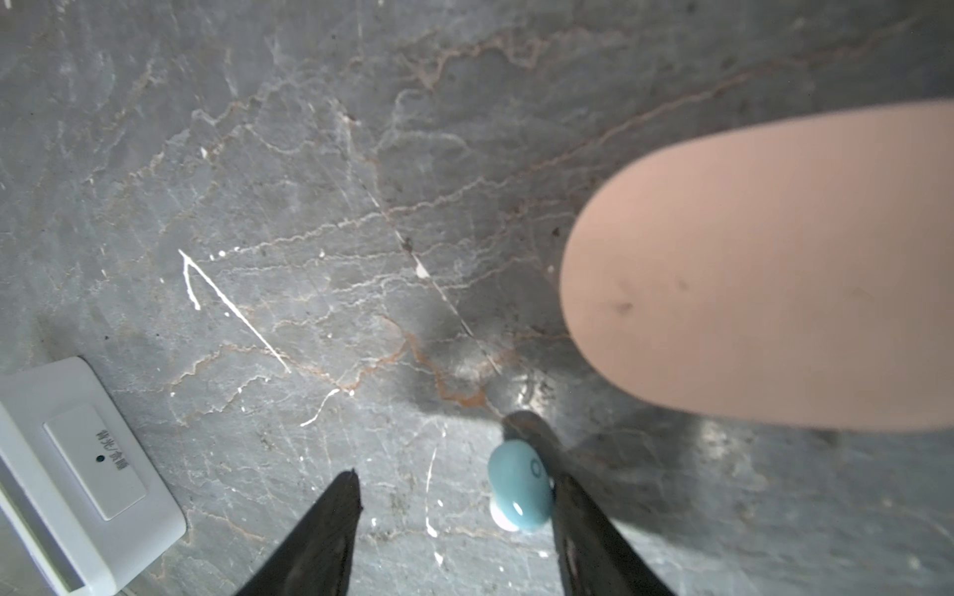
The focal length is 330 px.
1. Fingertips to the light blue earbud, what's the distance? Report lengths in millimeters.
roughly 19 millimeters
